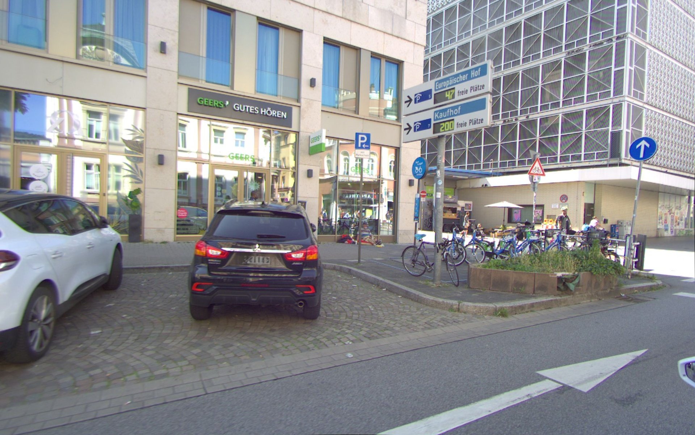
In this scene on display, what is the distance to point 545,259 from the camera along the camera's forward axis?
25.5 ft

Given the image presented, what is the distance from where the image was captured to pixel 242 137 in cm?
3584

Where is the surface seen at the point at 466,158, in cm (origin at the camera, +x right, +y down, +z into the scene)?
(1130, -575, 3479)

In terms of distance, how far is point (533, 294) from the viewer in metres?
6.71

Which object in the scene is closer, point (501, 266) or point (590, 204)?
point (501, 266)

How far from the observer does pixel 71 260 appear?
445 centimetres

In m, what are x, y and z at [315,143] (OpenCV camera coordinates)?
(-1.25, -2.68, 12.90)

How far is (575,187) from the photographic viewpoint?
79.8 ft

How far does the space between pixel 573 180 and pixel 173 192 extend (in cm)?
2474

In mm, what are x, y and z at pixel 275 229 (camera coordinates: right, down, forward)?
(-959, 114, 4557)

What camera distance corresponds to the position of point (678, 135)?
2974cm

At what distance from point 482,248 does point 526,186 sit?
19.9 metres

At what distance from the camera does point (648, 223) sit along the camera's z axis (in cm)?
2967

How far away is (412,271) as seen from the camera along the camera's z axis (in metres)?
8.23

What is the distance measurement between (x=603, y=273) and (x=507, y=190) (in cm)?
2276

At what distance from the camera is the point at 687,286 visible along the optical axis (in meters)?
8.52

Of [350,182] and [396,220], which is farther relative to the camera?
[350,182]

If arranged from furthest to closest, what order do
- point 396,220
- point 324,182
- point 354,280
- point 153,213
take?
point 324,182, point 396,220, point 153,213, point 354,280

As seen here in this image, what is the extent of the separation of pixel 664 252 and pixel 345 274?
17004 mm

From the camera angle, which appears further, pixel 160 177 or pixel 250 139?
pixel 250 139

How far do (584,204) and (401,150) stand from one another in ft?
59.2

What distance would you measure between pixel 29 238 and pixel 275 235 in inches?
99.5

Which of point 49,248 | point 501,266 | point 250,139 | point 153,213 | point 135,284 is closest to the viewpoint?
point 49,248
